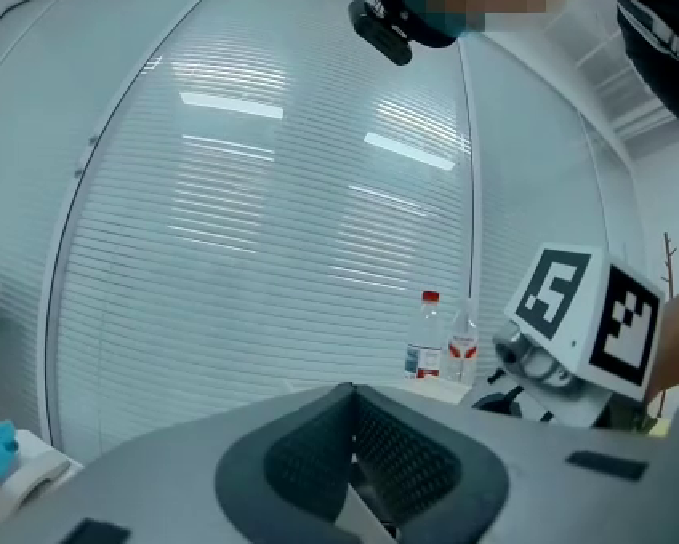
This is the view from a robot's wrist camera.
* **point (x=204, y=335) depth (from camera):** 510 mm
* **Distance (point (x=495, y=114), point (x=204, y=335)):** 1275 mm
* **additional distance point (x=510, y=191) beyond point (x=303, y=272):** 176 mm
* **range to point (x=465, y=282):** 650 mm
